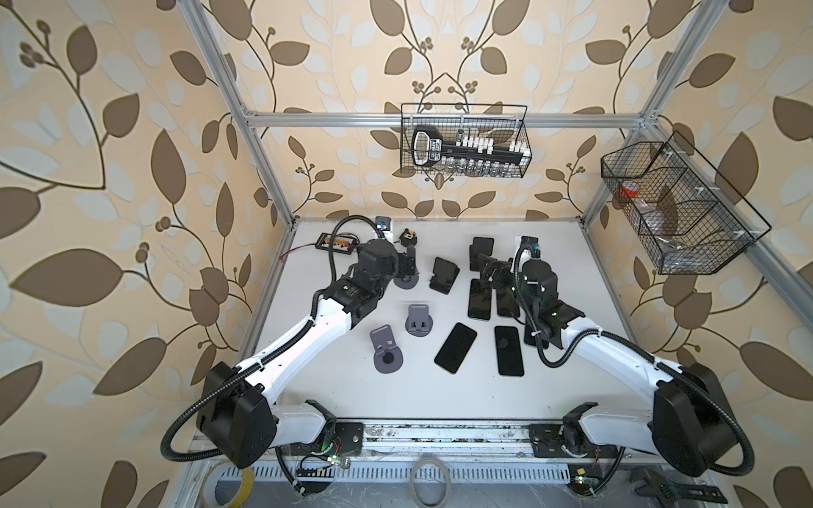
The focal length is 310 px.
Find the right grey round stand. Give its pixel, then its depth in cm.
(418, 323), 90.0 cm
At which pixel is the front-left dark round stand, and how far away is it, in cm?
(388, 357), 87.7 cm
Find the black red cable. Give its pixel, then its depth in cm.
(302, 246), 114.9 cm
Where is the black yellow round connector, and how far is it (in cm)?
(406, 234), 114.7 cm
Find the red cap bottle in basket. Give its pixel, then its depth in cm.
(631, 188), 89.3 cm
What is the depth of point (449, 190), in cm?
115.6
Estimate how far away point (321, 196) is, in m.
1.19
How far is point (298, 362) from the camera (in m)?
0.47
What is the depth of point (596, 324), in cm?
57.7
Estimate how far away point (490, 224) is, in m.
1.23
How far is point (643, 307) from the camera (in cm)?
96.8
